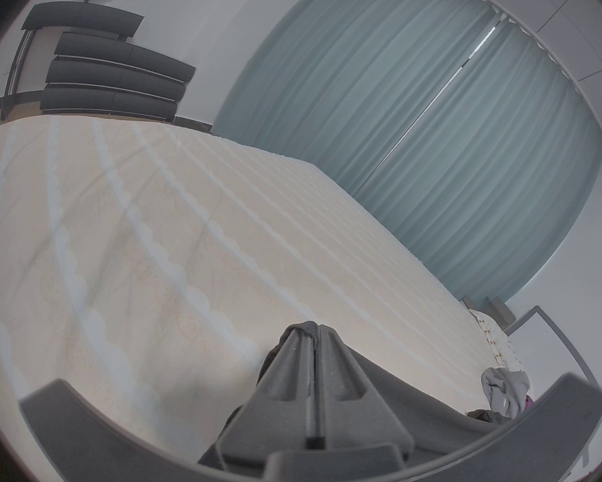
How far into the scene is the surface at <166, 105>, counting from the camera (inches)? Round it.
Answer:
That's 46 in.
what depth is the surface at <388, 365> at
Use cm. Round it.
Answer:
Around 20 cm.
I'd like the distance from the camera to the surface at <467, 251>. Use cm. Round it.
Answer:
It's roughly 112 cm from the lens.
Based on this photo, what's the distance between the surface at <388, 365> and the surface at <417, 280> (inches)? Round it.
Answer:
roughly 20 in
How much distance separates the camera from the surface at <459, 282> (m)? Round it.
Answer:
1.21 m, roughly.
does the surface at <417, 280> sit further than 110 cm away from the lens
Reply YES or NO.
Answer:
NO.
